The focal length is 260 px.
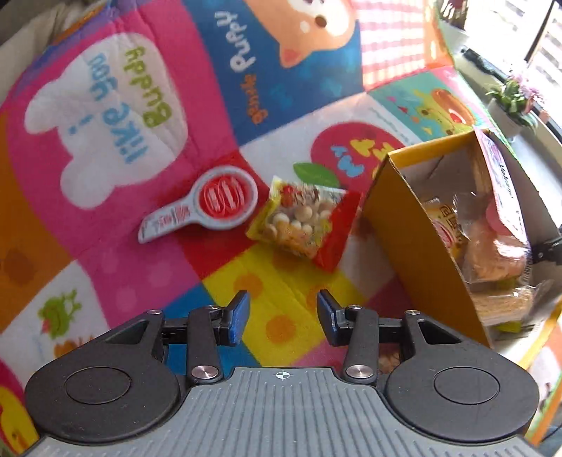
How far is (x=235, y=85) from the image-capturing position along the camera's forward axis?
216 millimetres

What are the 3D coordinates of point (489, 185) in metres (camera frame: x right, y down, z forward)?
(0.177, -0.040, 0.166)

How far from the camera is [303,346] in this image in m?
0.186

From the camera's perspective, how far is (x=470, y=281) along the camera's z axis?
16.4cm

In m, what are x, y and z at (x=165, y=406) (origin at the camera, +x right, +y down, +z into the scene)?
(-0.026, 0.039, 0.045)

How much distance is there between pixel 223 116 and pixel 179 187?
0.267 ft

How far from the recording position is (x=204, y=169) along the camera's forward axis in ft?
0.804

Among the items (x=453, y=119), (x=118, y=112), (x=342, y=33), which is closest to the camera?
(x=118, y=112)

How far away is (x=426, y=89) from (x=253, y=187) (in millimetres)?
346

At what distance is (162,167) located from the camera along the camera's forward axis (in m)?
0.216

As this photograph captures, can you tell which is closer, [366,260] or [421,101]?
[366,260]

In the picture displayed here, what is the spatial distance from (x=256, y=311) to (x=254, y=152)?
6.27 inches

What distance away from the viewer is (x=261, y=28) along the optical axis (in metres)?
0.196

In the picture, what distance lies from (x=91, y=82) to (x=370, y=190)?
0.255 metres

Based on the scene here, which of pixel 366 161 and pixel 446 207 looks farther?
pixel 366 161

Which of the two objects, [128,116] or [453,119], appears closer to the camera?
[128,116]

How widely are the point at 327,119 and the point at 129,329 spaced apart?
29.1 centimetres

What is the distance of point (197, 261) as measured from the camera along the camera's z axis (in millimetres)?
215

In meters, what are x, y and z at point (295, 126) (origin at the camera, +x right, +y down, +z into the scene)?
(0.016, -0.121, 0.278)

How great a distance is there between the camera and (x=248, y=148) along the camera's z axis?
26.2 cm

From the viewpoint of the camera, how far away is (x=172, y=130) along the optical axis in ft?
0.672

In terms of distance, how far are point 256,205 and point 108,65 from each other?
19.0cm

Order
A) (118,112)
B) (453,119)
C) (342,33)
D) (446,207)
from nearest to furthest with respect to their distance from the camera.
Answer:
1. (118,112)
2. (446,207)
3. (342,33)
4. (453,119)
